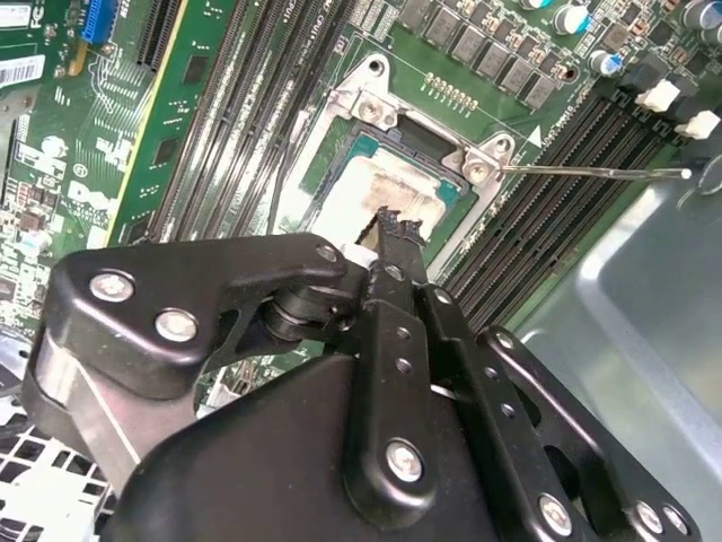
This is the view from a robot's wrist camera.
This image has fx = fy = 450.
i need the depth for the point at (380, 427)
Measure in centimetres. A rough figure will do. 7 centimetres
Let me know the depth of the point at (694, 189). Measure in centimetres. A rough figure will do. 17 centimetres
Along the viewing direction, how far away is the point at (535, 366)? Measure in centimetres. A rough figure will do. 11 centimetres
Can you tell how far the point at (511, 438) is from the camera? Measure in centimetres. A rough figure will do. 8 centimetres
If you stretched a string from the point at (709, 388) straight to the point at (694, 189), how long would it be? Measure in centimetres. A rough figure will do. 8 centimetres
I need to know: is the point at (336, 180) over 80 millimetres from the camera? yes
